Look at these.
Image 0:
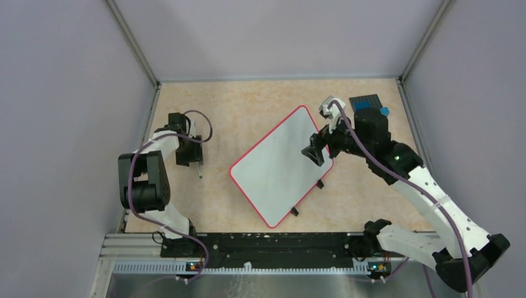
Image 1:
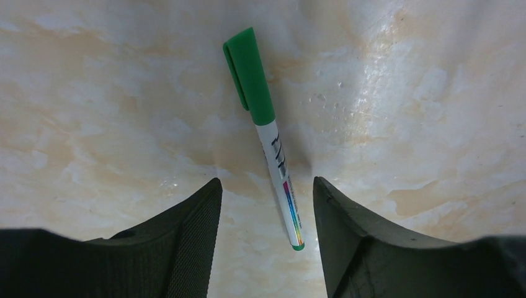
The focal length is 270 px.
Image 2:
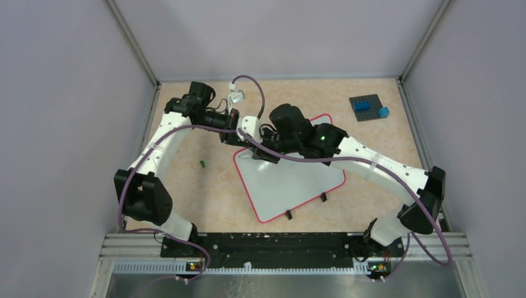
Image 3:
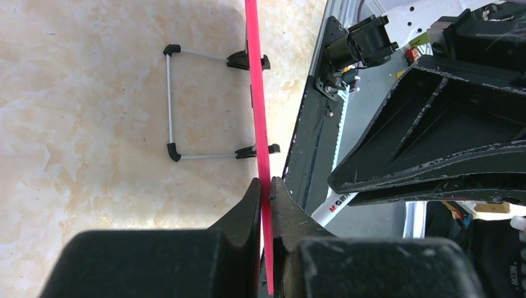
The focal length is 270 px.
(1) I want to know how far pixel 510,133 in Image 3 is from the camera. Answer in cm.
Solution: 10.8 cm
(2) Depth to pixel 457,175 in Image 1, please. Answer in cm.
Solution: 16.2 cm
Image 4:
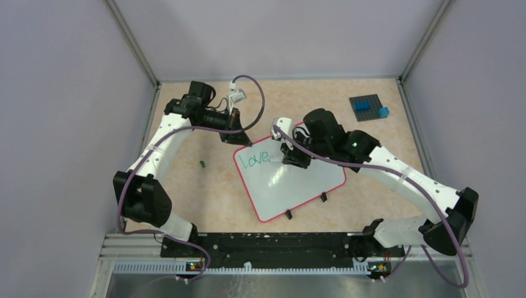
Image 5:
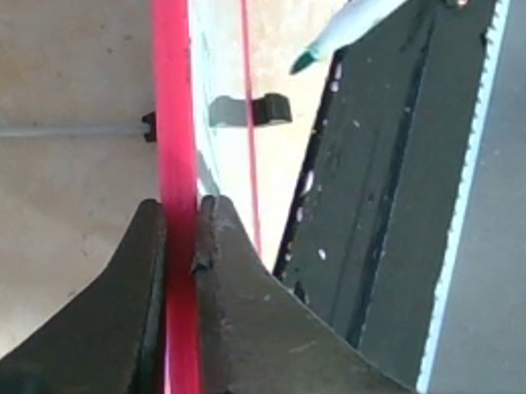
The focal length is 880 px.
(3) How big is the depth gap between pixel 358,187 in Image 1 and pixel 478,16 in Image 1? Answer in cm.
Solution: 5.1 cm
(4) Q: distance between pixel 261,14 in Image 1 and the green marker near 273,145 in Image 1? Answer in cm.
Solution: 5.8 cm
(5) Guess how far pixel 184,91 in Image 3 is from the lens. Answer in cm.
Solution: 37.3 cm
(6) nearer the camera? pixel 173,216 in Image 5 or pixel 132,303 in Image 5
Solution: pixel 132,303 in Image 5
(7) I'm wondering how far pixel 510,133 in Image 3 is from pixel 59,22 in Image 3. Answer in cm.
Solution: 39.4 cm
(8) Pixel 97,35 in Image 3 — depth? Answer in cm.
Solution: 31.0 cm
